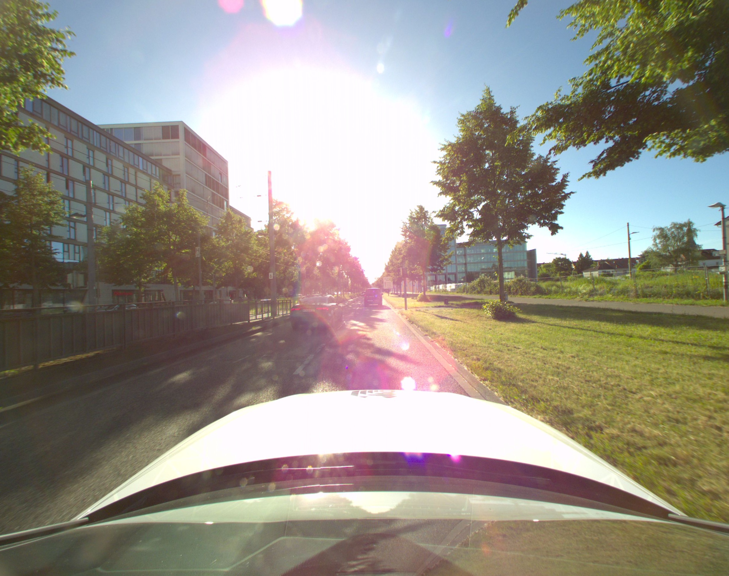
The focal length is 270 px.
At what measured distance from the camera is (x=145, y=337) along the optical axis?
6.26 meters

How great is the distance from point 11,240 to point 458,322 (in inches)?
1327

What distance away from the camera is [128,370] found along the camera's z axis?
16.9ft

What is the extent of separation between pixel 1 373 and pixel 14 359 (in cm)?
22

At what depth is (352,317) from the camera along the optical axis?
16.4 m

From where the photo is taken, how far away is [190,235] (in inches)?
926

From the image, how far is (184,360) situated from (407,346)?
545 cm

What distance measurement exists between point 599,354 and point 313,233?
61.9 ft

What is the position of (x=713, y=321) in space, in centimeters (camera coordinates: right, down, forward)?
(1059, 107, 840)

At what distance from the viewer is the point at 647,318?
9.77 metres

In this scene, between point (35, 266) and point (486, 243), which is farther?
point (35, 266)

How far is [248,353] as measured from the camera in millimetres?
7115

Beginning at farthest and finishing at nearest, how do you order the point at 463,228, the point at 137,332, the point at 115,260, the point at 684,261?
the point at 684,261 → the point at 115,260 → the point at 463,228 → the point at 137,332

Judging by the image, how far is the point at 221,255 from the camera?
30455mm

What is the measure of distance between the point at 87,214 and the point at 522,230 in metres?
24.5

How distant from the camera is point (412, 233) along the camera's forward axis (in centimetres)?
3293

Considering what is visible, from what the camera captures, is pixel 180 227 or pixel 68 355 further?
pixel 180 227

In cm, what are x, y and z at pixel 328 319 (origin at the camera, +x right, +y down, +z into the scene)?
(-156, 123, 1025)

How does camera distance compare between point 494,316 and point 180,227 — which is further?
point 180,227

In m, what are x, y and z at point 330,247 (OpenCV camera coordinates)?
(-3.16, -3.05, 21.78)

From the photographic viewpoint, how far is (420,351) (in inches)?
269

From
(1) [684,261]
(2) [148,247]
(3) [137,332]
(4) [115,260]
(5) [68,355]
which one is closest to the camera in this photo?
(5) [68,355]

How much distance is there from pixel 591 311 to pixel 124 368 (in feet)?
56.7
